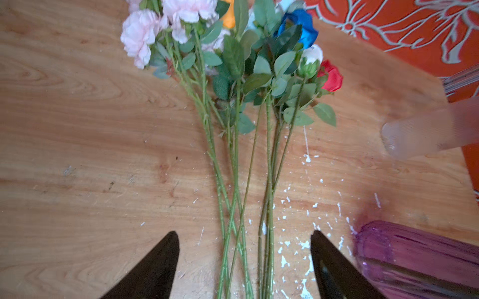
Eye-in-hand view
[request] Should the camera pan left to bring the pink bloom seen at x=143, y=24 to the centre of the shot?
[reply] yes
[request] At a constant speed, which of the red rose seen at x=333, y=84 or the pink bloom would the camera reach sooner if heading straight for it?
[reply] the pink bloom
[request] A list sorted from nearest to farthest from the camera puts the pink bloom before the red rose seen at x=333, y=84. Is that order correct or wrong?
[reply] correct
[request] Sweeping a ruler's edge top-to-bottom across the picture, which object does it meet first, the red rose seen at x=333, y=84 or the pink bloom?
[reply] the pink bloom
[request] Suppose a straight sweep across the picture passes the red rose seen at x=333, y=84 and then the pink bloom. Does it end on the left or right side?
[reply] left
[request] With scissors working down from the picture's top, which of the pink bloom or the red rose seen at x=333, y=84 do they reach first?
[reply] the pink bloom
